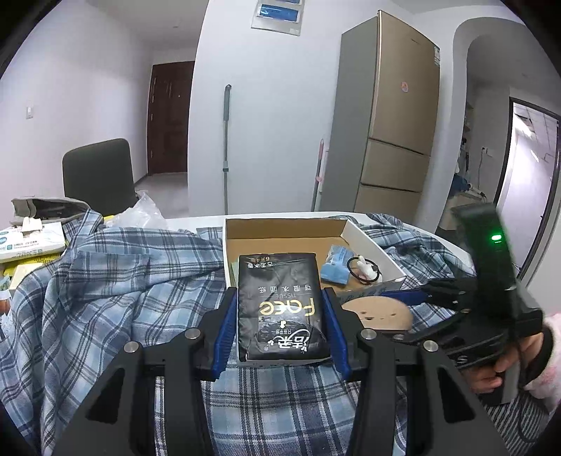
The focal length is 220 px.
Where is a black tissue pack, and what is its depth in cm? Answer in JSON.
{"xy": [279, 290], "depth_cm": 11.4}
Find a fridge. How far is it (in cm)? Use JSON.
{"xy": [388, 82], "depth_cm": 78.5}
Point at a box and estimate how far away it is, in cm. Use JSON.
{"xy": [246, 236], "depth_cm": 37.0}
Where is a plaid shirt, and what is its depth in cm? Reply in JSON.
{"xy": [119, 285], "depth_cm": 20.6}
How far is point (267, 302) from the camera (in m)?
0.11
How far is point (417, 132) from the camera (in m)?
0.95
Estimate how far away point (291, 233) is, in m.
0.39
